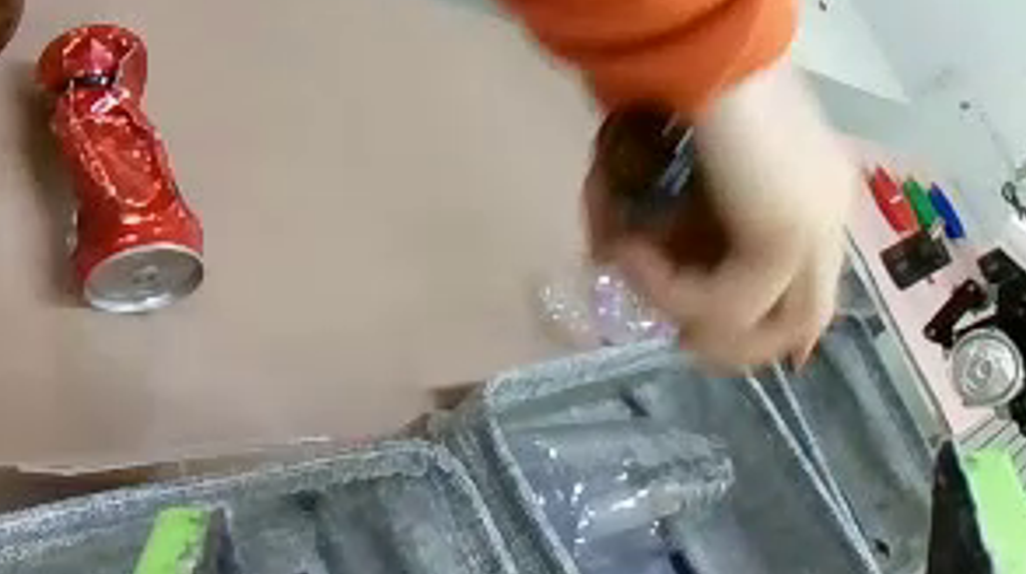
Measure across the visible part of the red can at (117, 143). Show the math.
True size ≈ 12.7 cm
Edges: (97, 24), (146, 311)
Size in pixels = √((146 - 97)² + (311 - 24)²) = 291 px
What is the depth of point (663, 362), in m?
0.741
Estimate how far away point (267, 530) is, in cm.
50.7
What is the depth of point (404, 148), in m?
0.790
